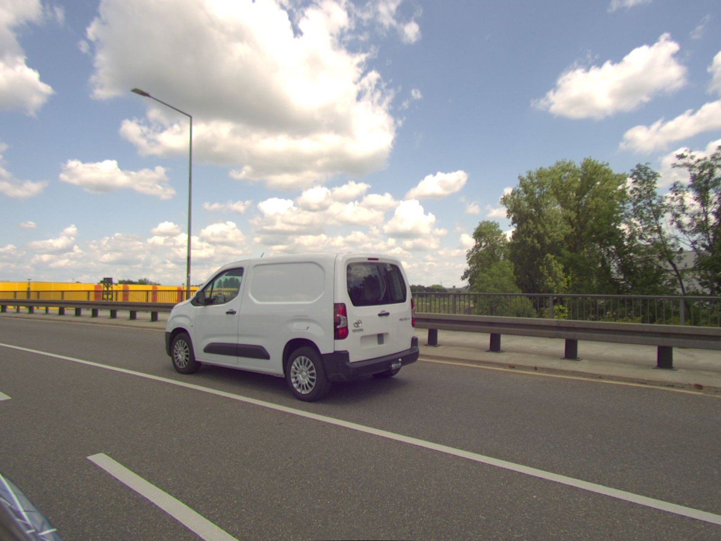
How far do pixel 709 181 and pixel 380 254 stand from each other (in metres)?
35.1

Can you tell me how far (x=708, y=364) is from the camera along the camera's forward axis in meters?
6.77

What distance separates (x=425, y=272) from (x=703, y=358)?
19.4 ft

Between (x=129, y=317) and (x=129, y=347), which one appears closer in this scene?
(x=129, y=347)

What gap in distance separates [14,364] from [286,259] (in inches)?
243

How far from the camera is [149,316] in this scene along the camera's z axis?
1858 centimetres

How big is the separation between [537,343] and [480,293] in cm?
442

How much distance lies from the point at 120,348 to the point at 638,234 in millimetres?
32139

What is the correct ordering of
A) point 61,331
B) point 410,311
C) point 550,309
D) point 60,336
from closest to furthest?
1. point 410,311
2. point 550,309
3. point 60,336
4. point 61,331

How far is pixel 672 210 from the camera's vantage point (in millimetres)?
31353

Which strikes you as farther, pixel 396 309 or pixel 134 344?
pixel 134 344

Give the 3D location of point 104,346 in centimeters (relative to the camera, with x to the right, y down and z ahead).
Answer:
(-590, 171, 1048)

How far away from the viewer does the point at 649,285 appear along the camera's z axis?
3416cm

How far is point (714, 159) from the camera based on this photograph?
31.5m

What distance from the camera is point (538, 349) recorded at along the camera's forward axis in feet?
28.0

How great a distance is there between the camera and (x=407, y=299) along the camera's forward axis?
179 inches

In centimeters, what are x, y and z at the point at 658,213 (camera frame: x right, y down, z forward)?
(2101, -391, 3133)

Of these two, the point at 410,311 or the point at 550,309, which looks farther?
the point at 550,309

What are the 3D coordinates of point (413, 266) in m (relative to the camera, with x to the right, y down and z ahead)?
(0.55, -0.04, 4.63)

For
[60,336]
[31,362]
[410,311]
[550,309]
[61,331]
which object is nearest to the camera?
[410,311]

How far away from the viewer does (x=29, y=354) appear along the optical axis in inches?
382

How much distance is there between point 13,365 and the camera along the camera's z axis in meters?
8.21

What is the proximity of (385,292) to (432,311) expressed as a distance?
0.53 metres
